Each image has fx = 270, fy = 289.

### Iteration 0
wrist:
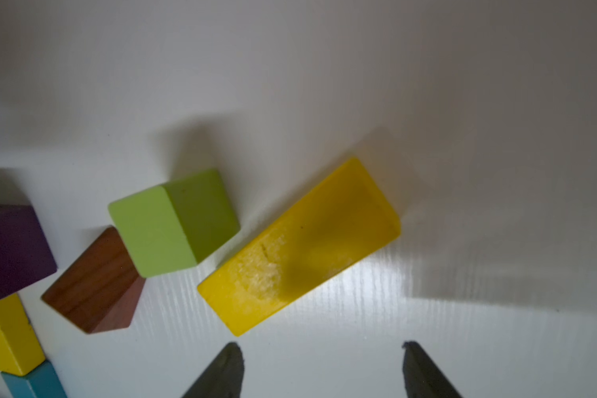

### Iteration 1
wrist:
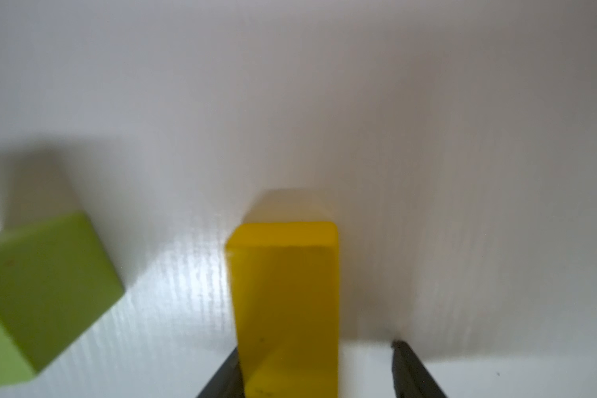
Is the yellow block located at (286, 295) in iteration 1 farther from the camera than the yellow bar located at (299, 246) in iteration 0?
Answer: nope
